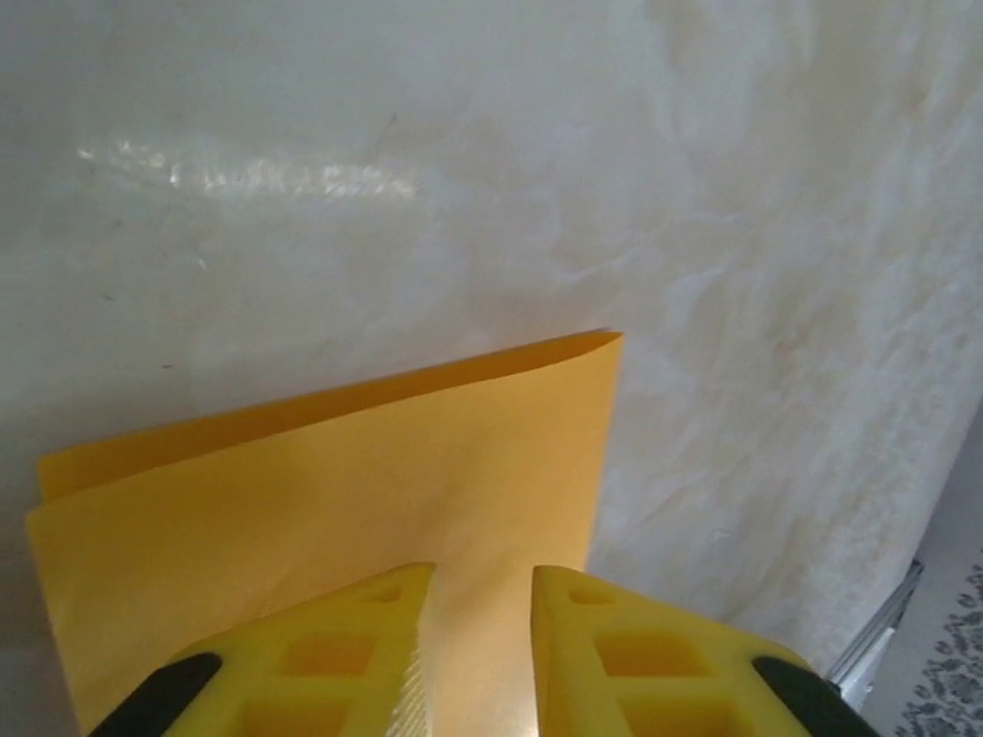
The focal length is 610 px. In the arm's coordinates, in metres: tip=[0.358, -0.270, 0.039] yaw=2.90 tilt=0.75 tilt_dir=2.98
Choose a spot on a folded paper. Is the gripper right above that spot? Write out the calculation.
Folded paper: pixel (338, 476)
Going straight down, the gripper lands at: (429, 548)
Error right in the image ≈ -0.015 m
Error up in the image ≈ 0.021 m
Image right, in the arm's axes = (cos(yaw), sin(yaw)) = (cos(2.90), sin(2.90)) = (-0.971, 0.239)
Image up, in the arm's axes = (-sin(yaw), cos(yaw)) = (-0.239, -0.971)
Move = error right × image right + error up × image up = -0.015 × (-0.971, 0.239) + 0.021 × (-0.239, -0.971) = (0.010, -0.024) m
Target = tip + move = (0.358, -0.270) + (0.010, -0.024) = (0.368, -0.294) m
Distance to move = √(0.010² + (-0.024)²) = 0.026 m
Lined up (within 0.02 m)? 0.026 ≥ 0.02, so no
